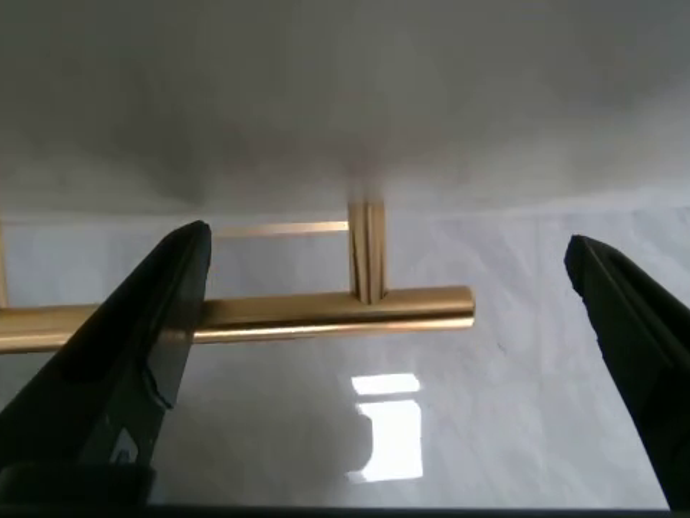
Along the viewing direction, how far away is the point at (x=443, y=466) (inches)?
Roughly 20.9in.
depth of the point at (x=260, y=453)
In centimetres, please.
Roughly 52.8cm.
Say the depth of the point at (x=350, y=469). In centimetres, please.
Roughly 53.2cm.
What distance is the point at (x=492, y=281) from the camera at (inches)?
Roughly 20.2in.
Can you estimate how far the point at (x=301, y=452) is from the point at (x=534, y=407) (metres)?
Roughly 0.268m.
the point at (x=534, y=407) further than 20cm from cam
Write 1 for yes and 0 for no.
1
